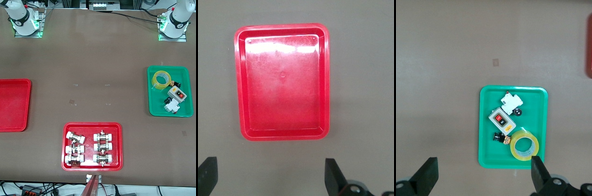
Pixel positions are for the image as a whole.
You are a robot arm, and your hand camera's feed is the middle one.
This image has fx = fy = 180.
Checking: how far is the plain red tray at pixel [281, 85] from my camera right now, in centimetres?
55.1 cm

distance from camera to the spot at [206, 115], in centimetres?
56.0 cm

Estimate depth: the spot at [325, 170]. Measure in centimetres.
14.7 cm

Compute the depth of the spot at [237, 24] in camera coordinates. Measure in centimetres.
52.1 cm

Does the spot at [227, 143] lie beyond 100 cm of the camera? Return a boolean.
false

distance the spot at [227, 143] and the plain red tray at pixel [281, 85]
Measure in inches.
10.1 in

